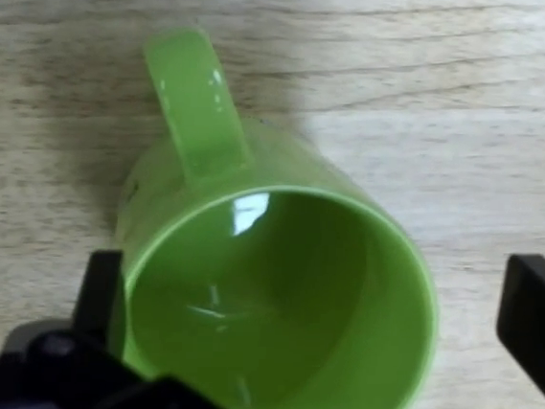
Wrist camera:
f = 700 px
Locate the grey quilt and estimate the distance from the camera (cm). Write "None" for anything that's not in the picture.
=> None
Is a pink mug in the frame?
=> no
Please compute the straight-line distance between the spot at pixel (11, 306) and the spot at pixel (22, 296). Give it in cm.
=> 0.6 cm
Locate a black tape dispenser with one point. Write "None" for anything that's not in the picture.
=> None
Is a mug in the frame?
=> yes
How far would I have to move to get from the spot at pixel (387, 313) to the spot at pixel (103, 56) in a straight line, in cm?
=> 12.7 cm
